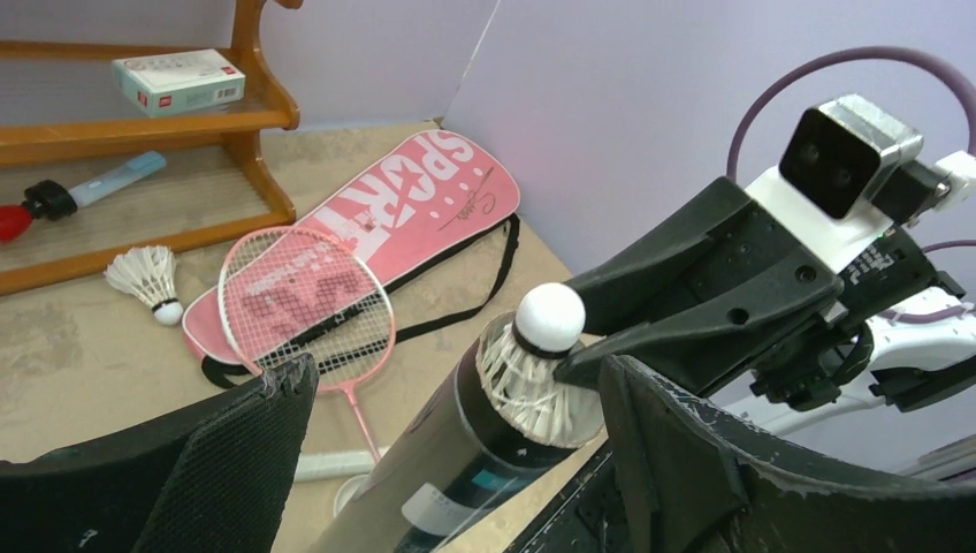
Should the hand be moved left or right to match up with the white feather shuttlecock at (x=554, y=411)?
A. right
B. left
A
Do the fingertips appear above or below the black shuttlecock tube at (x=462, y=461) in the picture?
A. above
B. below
A
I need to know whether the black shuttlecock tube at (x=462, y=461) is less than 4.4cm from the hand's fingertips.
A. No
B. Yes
A
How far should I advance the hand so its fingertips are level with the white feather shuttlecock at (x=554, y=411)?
0.012m
